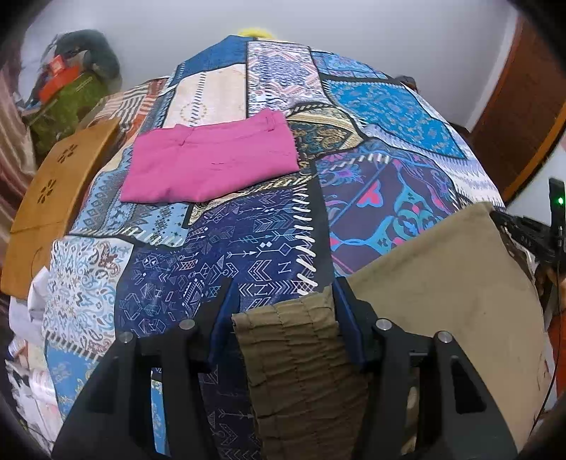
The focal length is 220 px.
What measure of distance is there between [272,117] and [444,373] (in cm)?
34.5

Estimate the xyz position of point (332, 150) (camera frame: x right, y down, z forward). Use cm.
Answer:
(5.8, -9.4, 24.5)

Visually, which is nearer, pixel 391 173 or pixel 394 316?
pixel 394 316

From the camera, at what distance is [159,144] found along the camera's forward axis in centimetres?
30.4

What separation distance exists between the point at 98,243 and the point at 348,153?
1.002ft

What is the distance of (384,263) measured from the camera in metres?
0.13

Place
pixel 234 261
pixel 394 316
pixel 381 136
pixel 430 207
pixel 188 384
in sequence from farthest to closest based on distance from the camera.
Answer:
pixel 381 136 > pixel 430 207 > pixel 234 261 > pixel 394 316 > pixel 188 384

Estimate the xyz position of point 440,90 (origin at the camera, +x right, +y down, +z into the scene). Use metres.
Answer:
(1.307, -1.158, 1.176)

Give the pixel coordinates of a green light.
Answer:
[560, 202]

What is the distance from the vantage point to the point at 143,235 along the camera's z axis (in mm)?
214

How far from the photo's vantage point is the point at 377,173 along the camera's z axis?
0.629 ft

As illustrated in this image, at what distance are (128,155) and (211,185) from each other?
0.725 ft

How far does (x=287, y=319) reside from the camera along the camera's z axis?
0.309 ft

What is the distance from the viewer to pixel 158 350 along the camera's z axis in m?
0.06

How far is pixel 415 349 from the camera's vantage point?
6.0 centimetres

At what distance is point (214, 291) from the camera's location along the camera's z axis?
0.466ft

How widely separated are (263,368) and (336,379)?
0.116 ft

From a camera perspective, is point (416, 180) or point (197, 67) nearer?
point (416, 180)
